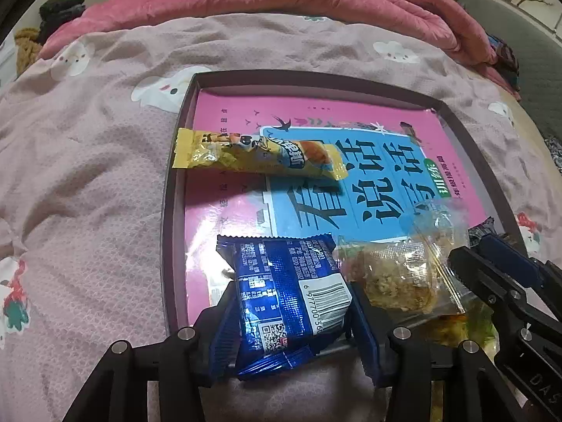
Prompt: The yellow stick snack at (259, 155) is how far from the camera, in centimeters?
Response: 14 cm

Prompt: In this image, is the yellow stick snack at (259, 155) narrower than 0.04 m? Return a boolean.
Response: true

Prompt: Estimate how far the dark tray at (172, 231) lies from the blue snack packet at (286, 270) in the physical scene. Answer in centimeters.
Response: 7 cm

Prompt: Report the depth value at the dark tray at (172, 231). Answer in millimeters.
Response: 120 mm

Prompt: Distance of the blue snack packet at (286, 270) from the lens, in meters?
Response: 0.11 m

